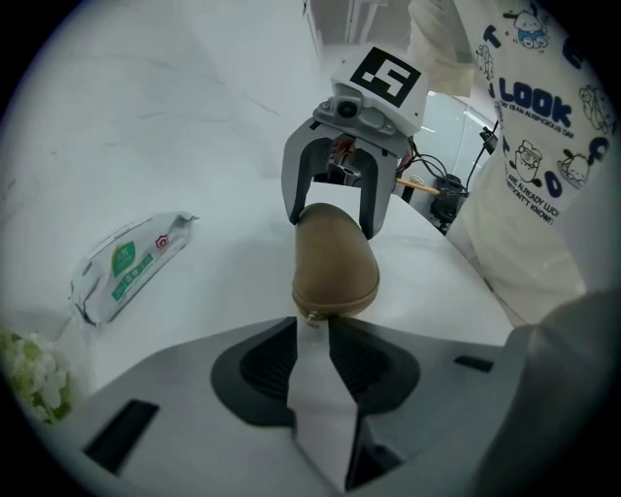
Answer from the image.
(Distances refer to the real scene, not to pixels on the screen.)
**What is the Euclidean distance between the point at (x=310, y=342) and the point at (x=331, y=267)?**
About 6.2 centimeters

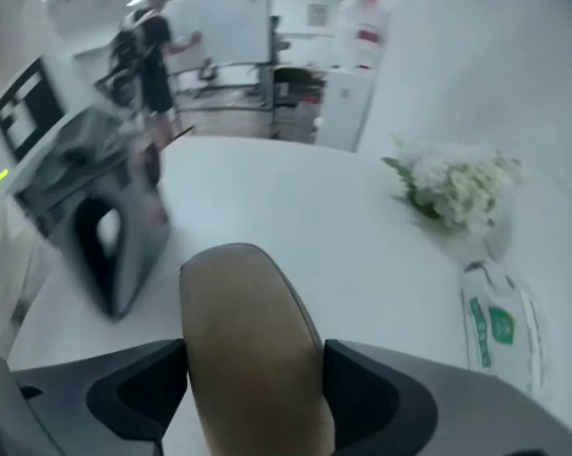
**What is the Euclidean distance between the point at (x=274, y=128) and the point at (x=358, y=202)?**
About 209.1 centimeters

